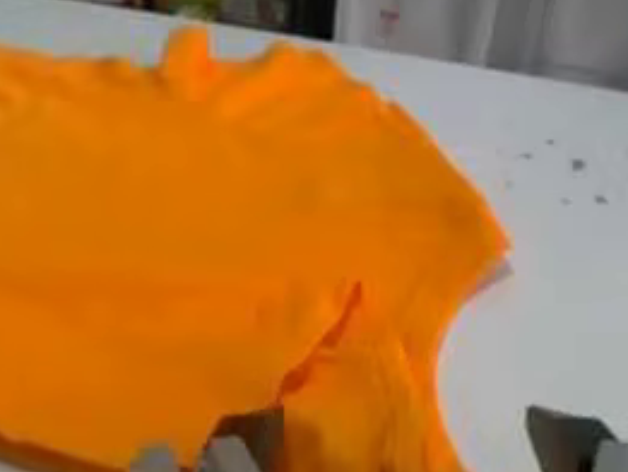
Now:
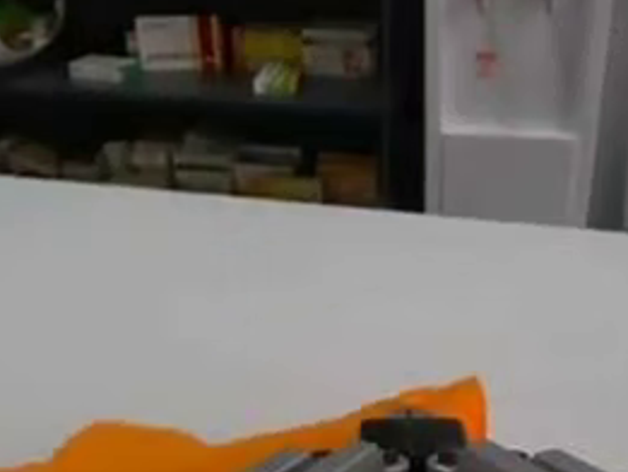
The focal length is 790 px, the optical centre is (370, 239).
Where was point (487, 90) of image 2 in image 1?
[387, 45]
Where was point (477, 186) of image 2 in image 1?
hidden
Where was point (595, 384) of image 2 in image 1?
[448, 126]
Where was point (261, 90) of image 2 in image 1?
hidden
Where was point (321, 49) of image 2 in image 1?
out of view
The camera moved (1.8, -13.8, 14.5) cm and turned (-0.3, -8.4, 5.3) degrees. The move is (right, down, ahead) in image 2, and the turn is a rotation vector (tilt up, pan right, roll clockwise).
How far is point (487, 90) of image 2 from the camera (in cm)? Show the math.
Same point in image 1: (387, 45)
Lens distortion: small
With the camera's turn undone = (387, 45) rotated by (0.3, 8.4, -5.3) degrees = (485, 32)
Parallax in y = 32 - 90 = -58 px
Pixels from centre = 32 - 239 = -207 px
Depth = (focal length × move down - pixels from centre × move ahead) / parallax = (790 × (-13.8) - (-207) × 14.5) / (-58) = (-10902 - (-3001.5)) / (-58) = -7900.5 / (-58) = 136.2 cm
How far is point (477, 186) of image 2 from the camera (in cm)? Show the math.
Same point in image 1: hidden, so can't triangulate
Depth ≈ 143.7 cm
